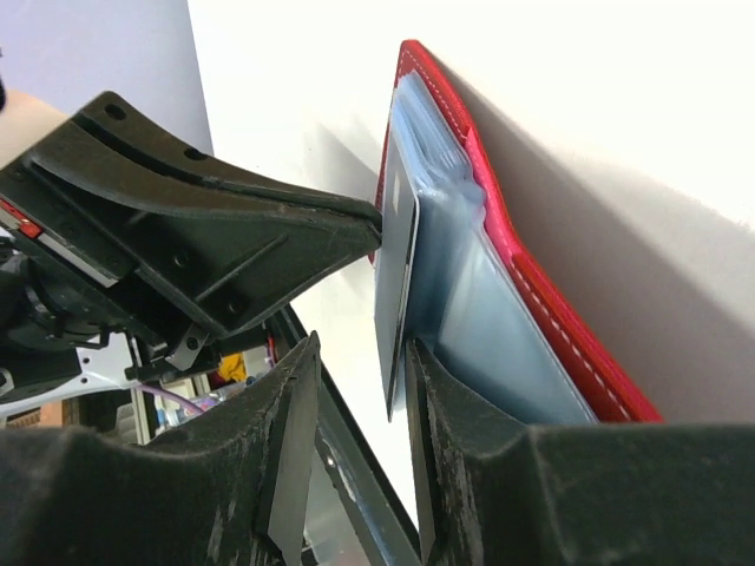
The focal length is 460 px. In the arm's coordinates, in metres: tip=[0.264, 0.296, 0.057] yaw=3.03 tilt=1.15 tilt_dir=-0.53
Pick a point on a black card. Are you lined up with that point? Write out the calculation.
Black card: pixel (398, 270)
Spot straight below the gripper: (388, 339)
Error right in the picture ≈ 0.003 m
Error up in the picture ≈ 0.027 m
Picture right, in the arm's axes = (cos(yaw), sin(yaw)) = (cos(3.03), sin(3.03)) = (-0.994, 0.111)
Picture up, in the arm's axes = (-sin(yaw), cos(yaw)) = (-0.111, -0.994)
Move = error right × picture right + error up × picture up = 0.003 × (-0.994, 0.111) + 0.027 × (-0.111, -0.994) = (-0.006, -0.027) m
Goal = tip + move = (0.264, 0.296) + (-0.006, -0.027) = (0.258, 0.269) m
Distance to move = √((-0.006)² + (-0.027)²) = 0.028 m
Lined up (within 0.02 m)? 0.028 ≥ 0.02, so no
